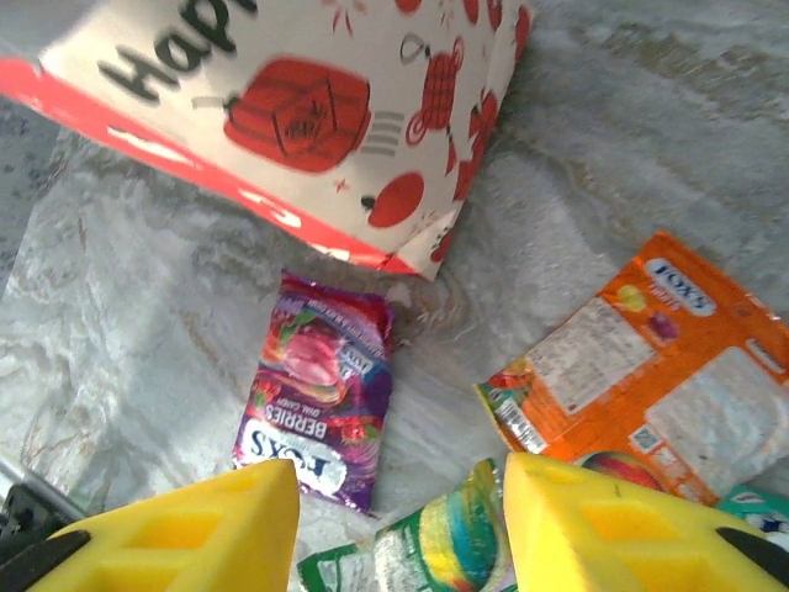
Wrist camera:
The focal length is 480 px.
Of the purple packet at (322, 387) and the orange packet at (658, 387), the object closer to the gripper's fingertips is the orange packet.
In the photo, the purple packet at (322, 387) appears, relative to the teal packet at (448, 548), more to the left.
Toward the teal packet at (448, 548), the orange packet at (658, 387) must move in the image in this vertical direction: down.
